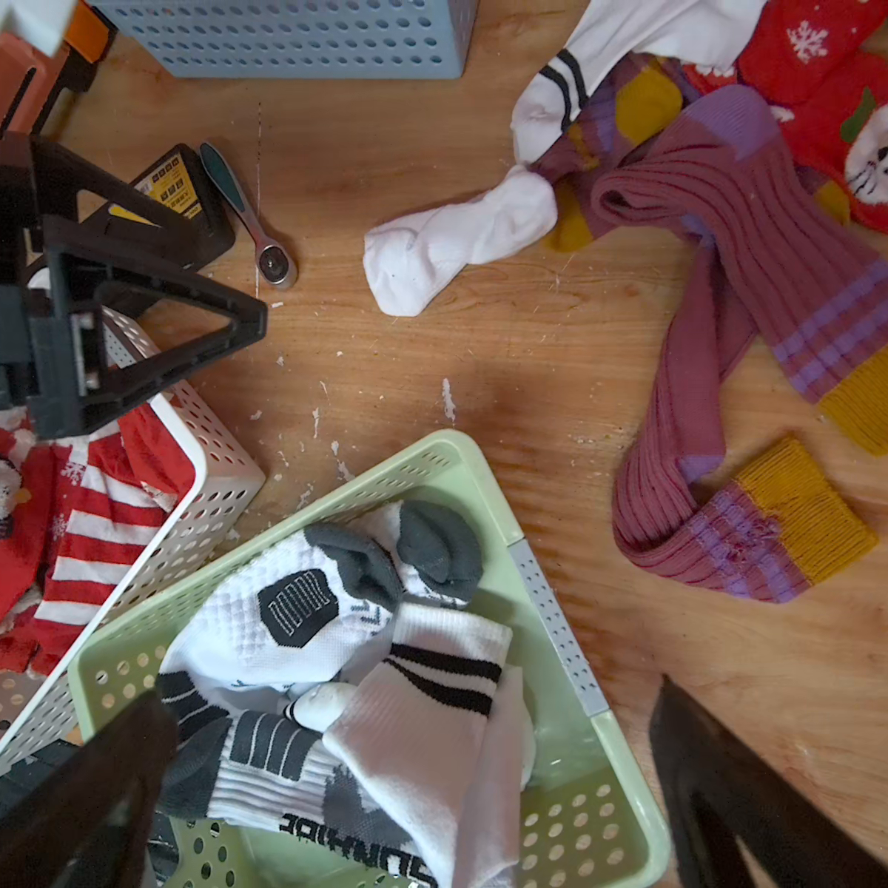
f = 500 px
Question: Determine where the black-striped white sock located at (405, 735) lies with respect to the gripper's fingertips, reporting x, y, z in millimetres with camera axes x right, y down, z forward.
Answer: -4, 90, 153

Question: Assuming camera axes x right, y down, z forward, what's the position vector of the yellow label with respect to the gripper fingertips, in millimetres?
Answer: -199, -238, 311

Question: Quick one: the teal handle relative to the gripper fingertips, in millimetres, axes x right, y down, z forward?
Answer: -167, -262, 322

